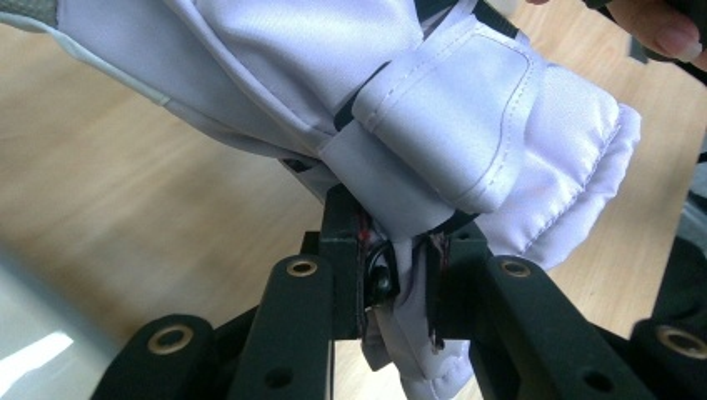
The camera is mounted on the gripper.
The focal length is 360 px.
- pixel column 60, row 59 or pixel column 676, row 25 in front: Pixel column 676, row 25.
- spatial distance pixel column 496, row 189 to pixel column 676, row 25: 12.7 centimeters.
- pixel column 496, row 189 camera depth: 7.2 centimeters.
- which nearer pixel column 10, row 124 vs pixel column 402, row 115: Pixel column 402, row 115.
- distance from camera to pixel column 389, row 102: 7.2 centimeters.
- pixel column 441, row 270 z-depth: 7.9 centimeters.
